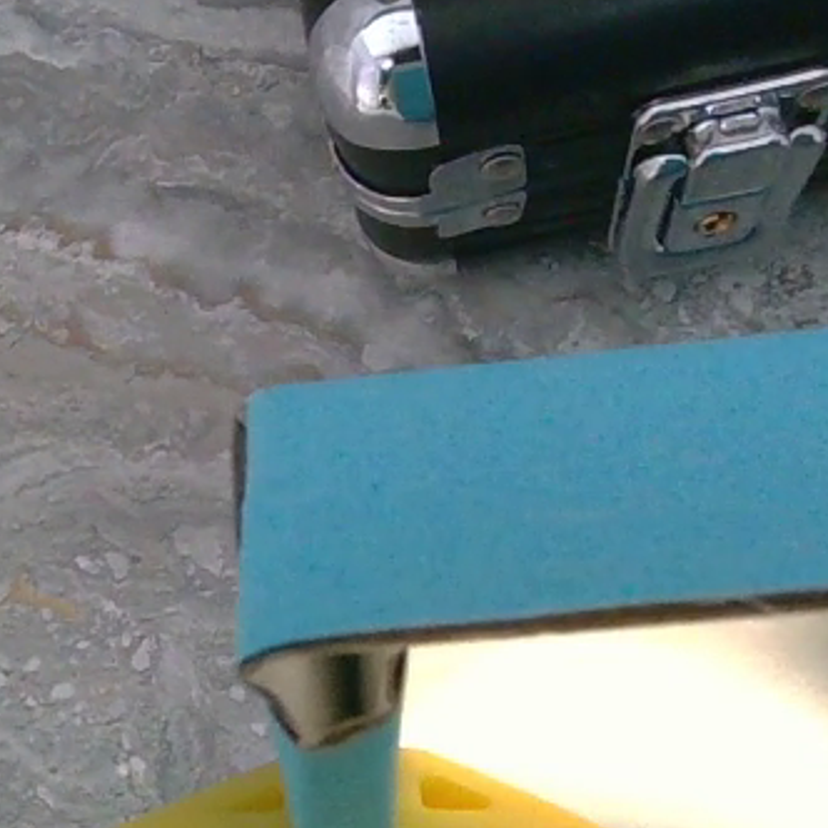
Prompt: Relative to the latch located at (722, 163), is the camera's pointing error a rightward one?
Response: no

Prompt: Which side of the latch located at (722, 163) do I put my fingers on to slide it closer to the gripper, left or right, in the camera view?
Response: right

